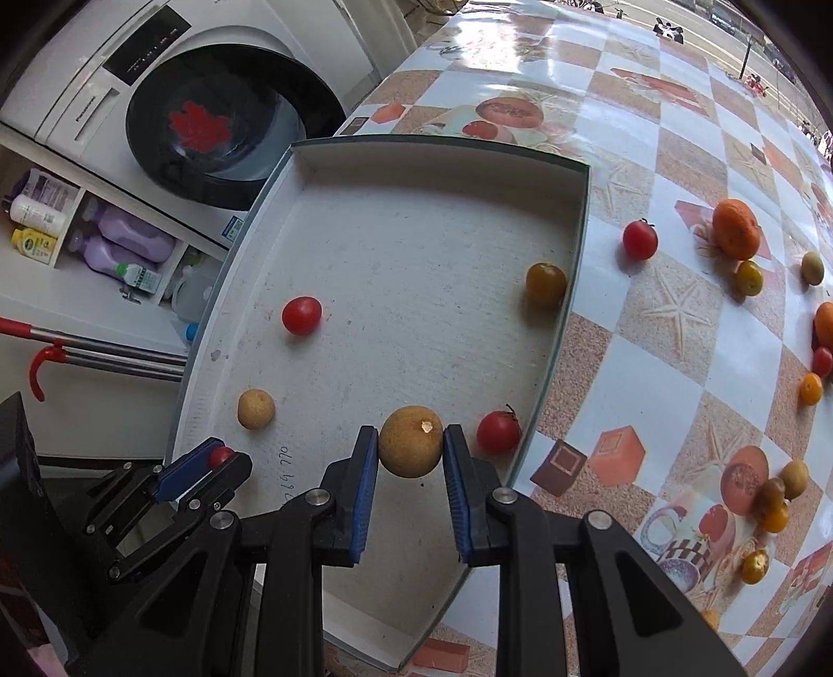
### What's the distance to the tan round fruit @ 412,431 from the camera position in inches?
4.3 inches

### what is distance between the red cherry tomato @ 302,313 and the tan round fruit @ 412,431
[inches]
4.0 inches

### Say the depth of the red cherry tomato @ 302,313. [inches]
6.8 inches

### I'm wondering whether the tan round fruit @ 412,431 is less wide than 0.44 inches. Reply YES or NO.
NO

